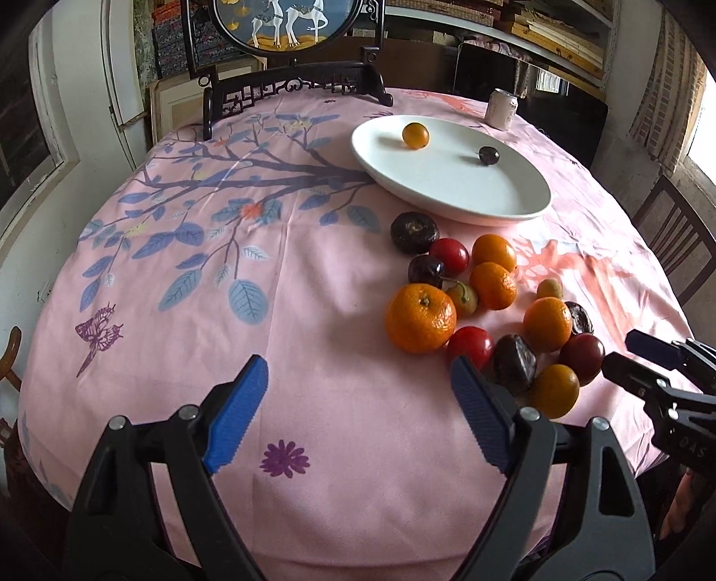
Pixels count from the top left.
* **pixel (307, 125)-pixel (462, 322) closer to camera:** pixel (462, 322)
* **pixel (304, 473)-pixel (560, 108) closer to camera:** pixel (304, 473)
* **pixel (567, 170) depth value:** 38.1 centimetres
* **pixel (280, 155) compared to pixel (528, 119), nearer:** pixel (280, 155)
